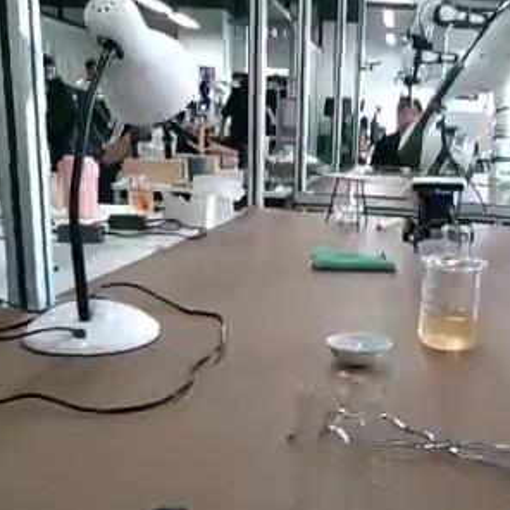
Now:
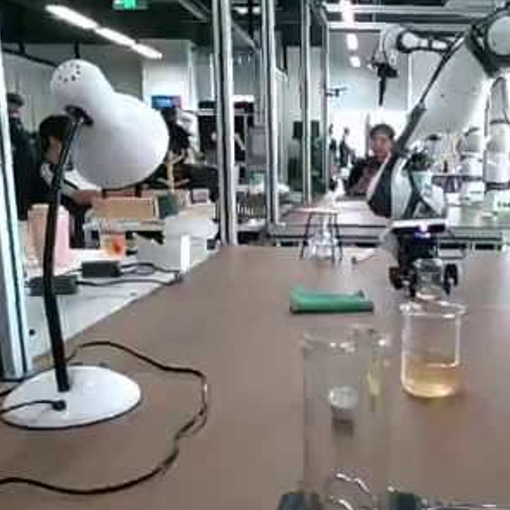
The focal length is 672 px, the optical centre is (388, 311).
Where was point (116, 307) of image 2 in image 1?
[140, 255]
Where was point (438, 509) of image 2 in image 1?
[447, 445]
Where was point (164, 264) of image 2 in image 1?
[190, 221]
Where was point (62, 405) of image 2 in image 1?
[83, 334]
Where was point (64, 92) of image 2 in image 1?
[97, 21]
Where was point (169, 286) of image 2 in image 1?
[194, 240]
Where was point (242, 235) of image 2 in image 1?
[268, 200]
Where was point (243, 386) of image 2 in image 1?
[261, 330]
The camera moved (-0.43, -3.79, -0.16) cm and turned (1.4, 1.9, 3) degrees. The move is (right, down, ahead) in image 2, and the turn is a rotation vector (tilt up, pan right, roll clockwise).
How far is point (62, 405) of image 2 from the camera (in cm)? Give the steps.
Same point in image 1: (83, 334)
Lens distortion: small
Without the rotation = (83, 334) rotated by (-1.4, -1.9, -3) degrees = (57, 368)
Disparity in y = 368 - 405 = -37 px
Pixels from centre = 368 - 311 = 57 px
Depth = (focal length * move down - pixels from centre * move ahead) / disparity = (672 * (-3.79) - 57 * (-0.16)) / (-37) = (-2546.88 - (-9.12)) / (-37) = -2537.76 / (-37) = 68.6 cm
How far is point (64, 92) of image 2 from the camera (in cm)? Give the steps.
Same point in image 1: (97, 21)
Lens distortion: small
Without the rotation = (97, 21) rotated by (-1.4, -1.9, -3) degrees = (59, 52)
Disparity in y = 52 - 92 = -40 px
Pixels from centre = 52 - 311 = -259 px
Depth = (focal length * move down - pixels from centre * move ahead) / disparity = (672 * (-3.79) - (-259) * (-0.16)) / (-40) = (-2546.88 - 41.44) / (-40) = -2588.32 / (-40) = 64.7 cm
